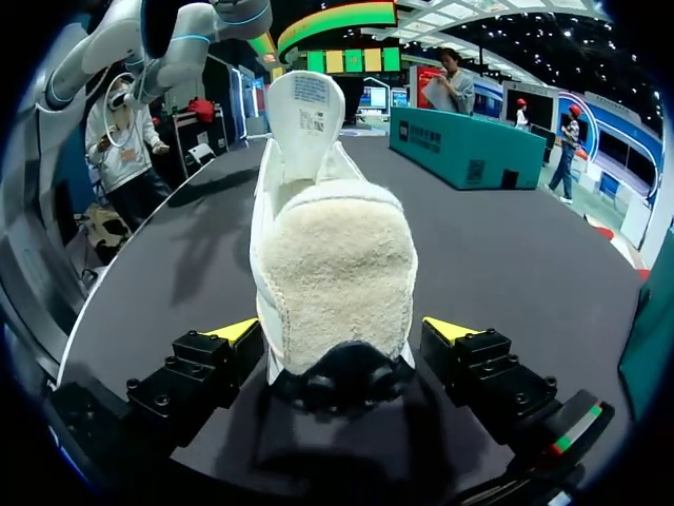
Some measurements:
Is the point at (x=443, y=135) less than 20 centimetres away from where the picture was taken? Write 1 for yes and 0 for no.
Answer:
0
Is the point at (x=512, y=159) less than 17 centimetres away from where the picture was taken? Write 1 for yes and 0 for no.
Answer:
0
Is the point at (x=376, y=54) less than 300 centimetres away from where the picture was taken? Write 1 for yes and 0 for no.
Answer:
0
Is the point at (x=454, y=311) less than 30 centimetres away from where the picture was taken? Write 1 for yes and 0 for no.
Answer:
1
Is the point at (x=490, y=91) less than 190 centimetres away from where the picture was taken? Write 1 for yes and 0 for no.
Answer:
0
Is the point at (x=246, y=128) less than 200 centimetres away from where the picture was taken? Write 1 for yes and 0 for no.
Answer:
0
